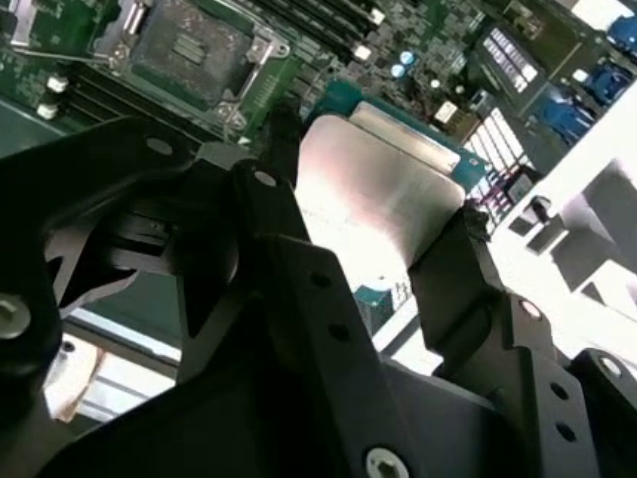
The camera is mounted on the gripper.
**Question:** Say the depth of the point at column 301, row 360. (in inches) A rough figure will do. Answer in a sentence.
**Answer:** From where the picture was taken, the point at column 301, row 360 is about 3 in away.

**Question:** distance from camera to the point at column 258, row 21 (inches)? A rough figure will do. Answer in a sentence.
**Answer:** The range from the camera to the point at column 258, row 21 is 14 in.

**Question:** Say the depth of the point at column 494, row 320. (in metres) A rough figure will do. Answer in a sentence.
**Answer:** The point at column 494, row 320 is at a depth of 0.12 m.

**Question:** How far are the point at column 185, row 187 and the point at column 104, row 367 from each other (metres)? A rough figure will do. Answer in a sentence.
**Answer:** distance from the point at column 185, row 187 to the point at column 104, row 367 is roughly 0.48 m

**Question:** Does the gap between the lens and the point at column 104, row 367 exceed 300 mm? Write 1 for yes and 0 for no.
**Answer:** 1

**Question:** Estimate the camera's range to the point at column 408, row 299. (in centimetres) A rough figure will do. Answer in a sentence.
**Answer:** Seen from the camera, the point at column 408, row 299 lies at a depth of 29 cm.

